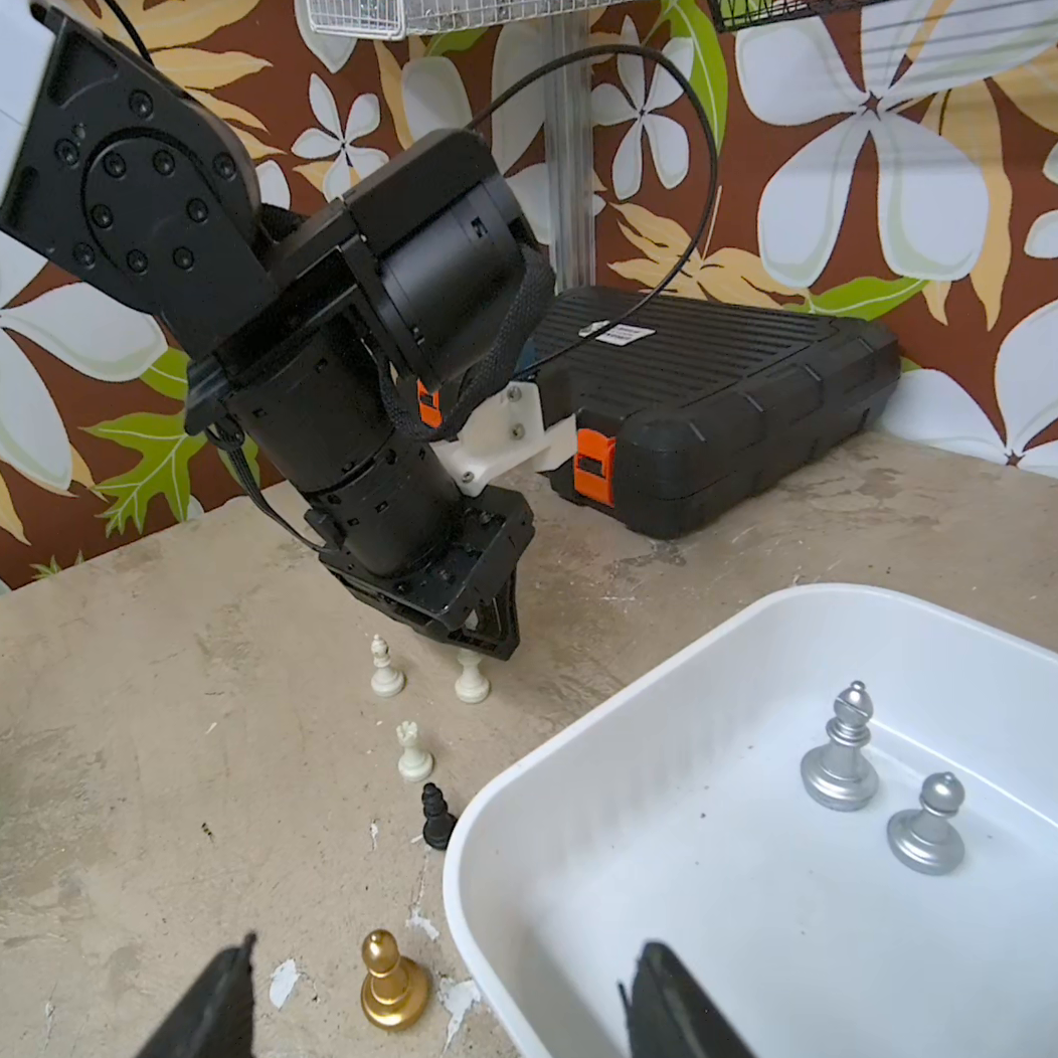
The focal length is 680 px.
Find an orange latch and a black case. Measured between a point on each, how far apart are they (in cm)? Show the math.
Orange latch: at (592, 445), depth ~ 48.8 cm
Black case: at (706, 407), depth ~ 46.0 cm
Gap across the image ~ 7.3 cm
Depth gap = 48.8 - 46.0 = 2.8 cm
Total distance = sqrt(gap across the image**2 + depth gap**2) = sqrt(7.3**2 + 2.8**2) = 7.8 cm
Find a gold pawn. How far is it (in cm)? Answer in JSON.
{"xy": [397, 982], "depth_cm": 25.3}
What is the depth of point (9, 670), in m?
0.489
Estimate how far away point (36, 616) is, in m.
0.544
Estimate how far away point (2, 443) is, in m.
0.579
